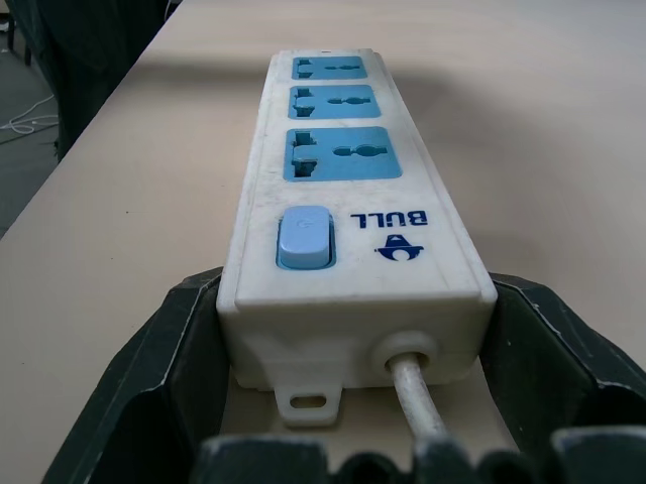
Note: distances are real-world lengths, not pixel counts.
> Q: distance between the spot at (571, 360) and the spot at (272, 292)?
Approximately 0.051 m.
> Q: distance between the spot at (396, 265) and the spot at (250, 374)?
Approximately 0.039 m.
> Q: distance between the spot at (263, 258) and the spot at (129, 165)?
Approximately 0.131 m.
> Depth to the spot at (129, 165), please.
Somewhere near 0.183 m.
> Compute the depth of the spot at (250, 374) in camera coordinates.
Roughly 0.087 m.
